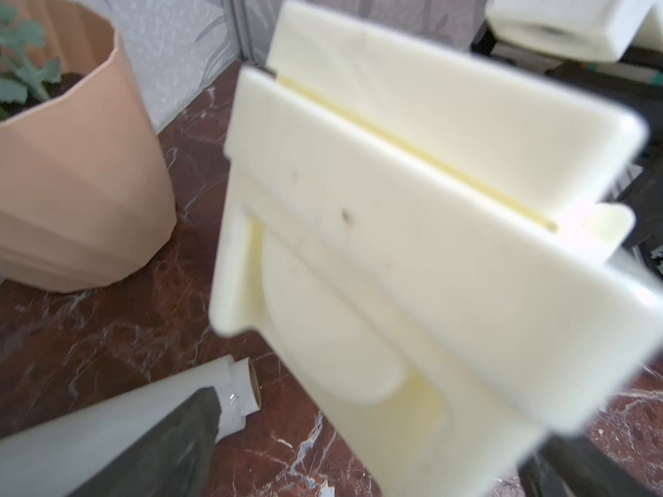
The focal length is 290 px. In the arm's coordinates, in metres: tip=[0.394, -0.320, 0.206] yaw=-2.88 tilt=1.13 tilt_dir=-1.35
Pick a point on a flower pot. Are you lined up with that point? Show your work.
Flower pot: pixel (61, 208)
Going straight down, the gripper lands at: (342, 446)
Gap right in the picture ~ -0.213 m
Gap up in the picture ~ 0.126 m
Picture right, in the arm's axes = (cos(yaw), sin(yaw)) = (cos(-2.88), sin(-2.88)) = (-0.966, -0.259)
Picture up, in the arm's axes = (-sin(yaw), cos(yaw)) = (0.259, -0.966)
Move = gap right * picture right + gap up * picture up = -0.213 * (-0.966, -0.259) + 0.126 * (0.259, -0.966) = (0.238, -0.067) m
Target = tip + move = (0.394, -0.320) + (0.238, -0.067) = (0.632, -0.387) m
Length of the move = sqrt(0.238**2 + (-0.067)**2) = 0.247 m
Lined up (within 0.02 m)? 0.247 >= 0.02, so no
